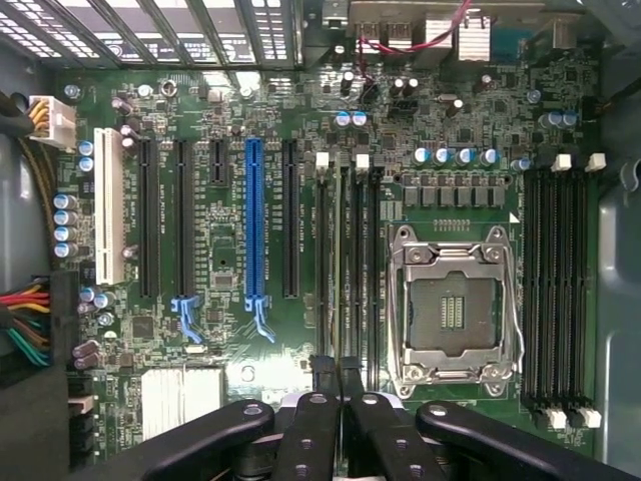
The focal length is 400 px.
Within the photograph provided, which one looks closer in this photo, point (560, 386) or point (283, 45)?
point (283, 45)

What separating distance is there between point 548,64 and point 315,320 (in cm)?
20.6

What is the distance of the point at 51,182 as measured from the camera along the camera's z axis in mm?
224

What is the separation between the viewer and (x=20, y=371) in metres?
0.191

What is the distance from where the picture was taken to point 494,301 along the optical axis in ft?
0.773

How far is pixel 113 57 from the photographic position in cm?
21.6

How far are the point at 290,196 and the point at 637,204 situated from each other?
0.634 feet

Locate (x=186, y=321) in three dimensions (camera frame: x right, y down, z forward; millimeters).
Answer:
(-75, 43, 222)

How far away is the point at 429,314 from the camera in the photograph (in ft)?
0.768

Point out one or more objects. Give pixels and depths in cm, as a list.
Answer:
- empty CPU socket [454,313]: 23.5 cm
- ram [339,336]: 23.1 cm

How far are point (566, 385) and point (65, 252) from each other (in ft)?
1.003

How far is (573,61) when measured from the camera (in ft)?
0.778

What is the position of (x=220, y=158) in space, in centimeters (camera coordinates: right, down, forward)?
(-5.6, -4.9, 22.2)

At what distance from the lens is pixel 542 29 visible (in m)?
0.219

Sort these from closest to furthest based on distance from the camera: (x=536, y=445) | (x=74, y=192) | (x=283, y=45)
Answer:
(x=536, y=445) < (x=283, y=45) < (x=74, y=192)

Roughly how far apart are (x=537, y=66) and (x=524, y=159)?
0.058 metres

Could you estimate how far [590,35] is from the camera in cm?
23.2
